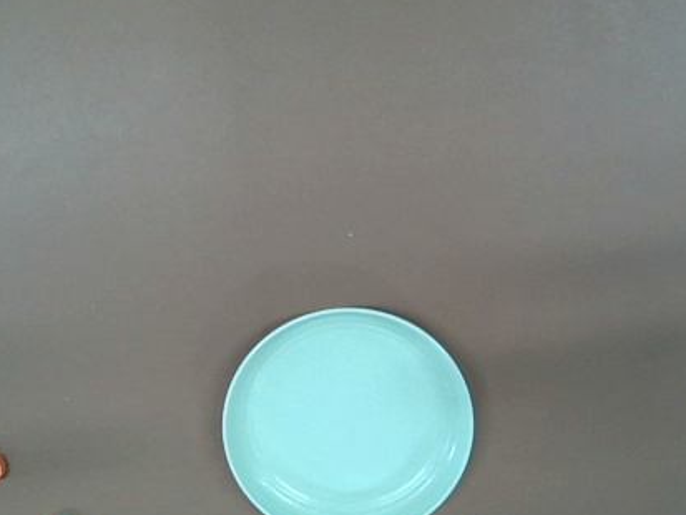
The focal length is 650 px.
What depth would a depth sensor at the camera report for the spot at [30, 191]?
A: 0.494 meters B: 0.301 meters C: 0.811 meters D: 1.331 meters

A

camera to the spot at [130, 201] distance pls
A: 0.496 meters B: 0.270 meters C: 0.913 meters D: 1.679 meters

A

Now find how far the spot at [95, 173] is from the spot at [635, 150].
A: 0.095 meters B: 0.046 meters C: 0.409 meters D: 0.197 meters

C

What is the distance between the camera and the spot at [362, 120]?
A: 0.228 meters B: 0.488 meters C: 1.043 meters D: 0.107 meters

B

